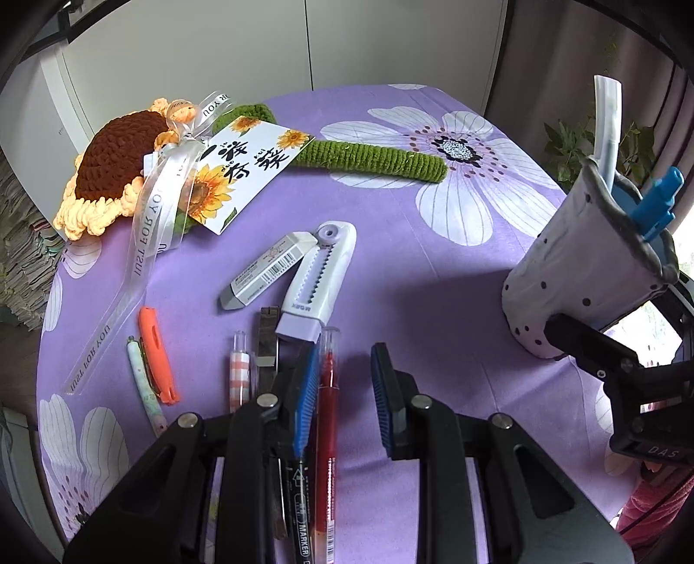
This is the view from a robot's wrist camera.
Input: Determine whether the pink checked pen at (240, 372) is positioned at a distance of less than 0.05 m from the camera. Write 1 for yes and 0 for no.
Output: 0
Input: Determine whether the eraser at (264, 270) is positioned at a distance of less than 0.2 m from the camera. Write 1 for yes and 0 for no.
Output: 1
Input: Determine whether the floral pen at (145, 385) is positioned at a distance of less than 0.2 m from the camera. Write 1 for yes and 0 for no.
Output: 1
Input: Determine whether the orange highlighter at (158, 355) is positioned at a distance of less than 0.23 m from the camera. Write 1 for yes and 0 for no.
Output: 1
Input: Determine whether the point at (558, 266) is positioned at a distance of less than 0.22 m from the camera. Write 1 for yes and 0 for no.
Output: 1
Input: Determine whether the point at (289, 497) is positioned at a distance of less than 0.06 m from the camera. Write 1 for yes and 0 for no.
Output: 0
